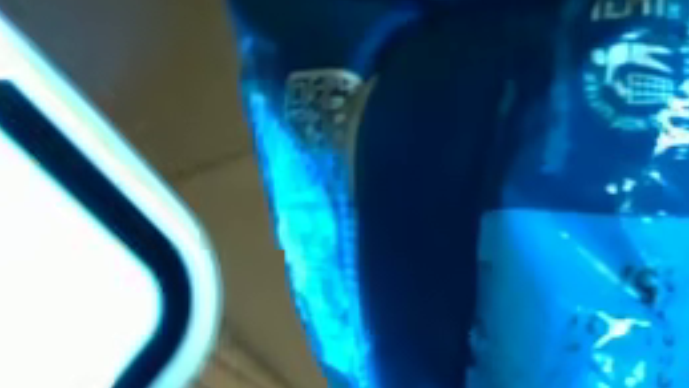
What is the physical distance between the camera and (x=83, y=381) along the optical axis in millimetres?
154

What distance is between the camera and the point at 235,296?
11.41 inches

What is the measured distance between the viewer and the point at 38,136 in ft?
0.498

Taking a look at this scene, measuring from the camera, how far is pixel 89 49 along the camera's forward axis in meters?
0.237

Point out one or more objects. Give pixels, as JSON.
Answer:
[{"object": "glossy blue foil packet", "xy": [567, 280]}]

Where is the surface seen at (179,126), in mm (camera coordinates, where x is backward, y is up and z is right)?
(-245, 17, -41)

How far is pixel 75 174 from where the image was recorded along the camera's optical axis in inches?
6.11

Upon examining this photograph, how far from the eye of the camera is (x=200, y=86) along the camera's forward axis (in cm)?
23.3

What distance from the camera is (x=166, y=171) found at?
0.850ft

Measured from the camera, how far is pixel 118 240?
6.26 inches
